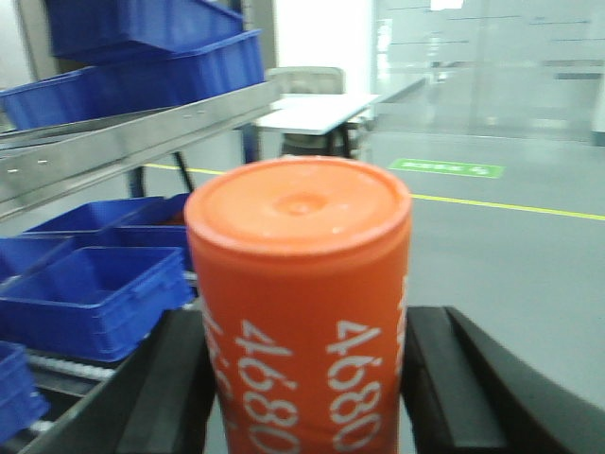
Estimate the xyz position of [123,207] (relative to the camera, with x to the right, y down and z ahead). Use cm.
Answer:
(-72.3, -1.0, 189.9)

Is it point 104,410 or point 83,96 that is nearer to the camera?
point 104,410

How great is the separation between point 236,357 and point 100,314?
1140mm

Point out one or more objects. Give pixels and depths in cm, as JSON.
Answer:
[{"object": "orange capacitor", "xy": [301, 303], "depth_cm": 7.8}]

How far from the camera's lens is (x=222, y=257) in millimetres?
79

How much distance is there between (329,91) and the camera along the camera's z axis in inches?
95.55

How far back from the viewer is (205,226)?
82 mm

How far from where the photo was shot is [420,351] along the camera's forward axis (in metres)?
0.094

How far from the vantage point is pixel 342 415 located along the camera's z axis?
0.295 ft

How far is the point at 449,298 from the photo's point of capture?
1893 millimetres

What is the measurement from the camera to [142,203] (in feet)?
6.033

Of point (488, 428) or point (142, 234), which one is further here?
point (142, 234)

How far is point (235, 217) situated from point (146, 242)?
5.319ft

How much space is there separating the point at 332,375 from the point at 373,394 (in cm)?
1.1

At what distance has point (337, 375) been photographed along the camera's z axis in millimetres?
86

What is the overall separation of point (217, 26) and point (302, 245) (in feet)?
4.826

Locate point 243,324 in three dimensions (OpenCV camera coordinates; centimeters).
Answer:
(-1.0, 2.0, 8.2)

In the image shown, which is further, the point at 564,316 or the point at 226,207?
the point at 564,316
